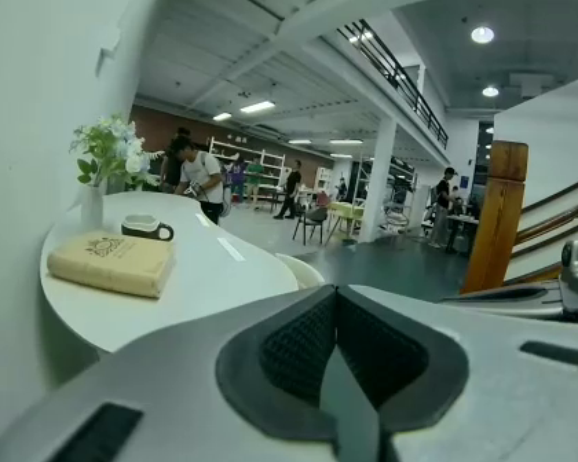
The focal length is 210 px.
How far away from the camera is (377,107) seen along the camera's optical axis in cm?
273.5

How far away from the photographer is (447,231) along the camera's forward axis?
143.00 inches

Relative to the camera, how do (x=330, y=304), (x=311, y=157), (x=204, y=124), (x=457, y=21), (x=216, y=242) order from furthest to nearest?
(x=311, y=157), (x=204, y=124), (x=457, y=21), (x=216, y=242), (x=330, y=304)

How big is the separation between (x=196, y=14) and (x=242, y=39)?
2.163ft

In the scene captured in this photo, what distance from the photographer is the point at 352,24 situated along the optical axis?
79.09 inches

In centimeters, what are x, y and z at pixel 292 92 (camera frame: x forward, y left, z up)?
(343.8, 2.3, 262.6)

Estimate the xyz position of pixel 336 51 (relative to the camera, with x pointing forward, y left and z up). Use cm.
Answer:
(187.1, -49.2, 215.1)

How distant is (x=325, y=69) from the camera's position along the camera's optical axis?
2.017 metres

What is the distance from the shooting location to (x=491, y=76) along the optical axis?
9.972 feet

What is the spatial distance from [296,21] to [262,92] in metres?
2.651

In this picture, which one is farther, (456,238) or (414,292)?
(456,238)

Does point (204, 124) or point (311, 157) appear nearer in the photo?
point (204, 124)

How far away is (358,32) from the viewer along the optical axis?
2181 mm

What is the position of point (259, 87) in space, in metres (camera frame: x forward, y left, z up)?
(3.451, 0.682, 2.729)

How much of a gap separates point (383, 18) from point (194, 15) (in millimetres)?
3850

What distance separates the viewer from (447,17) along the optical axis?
2034mm

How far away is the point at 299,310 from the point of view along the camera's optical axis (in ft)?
0.288

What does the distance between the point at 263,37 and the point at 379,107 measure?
204.7 centimetres

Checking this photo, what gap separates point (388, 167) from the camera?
3.280 m

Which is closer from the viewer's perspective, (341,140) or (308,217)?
(308,217)

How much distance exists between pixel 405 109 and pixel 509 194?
11.606 ft

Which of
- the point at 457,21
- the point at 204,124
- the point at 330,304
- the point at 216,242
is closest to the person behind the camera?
the point at 330,304

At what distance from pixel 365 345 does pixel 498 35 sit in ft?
20.456
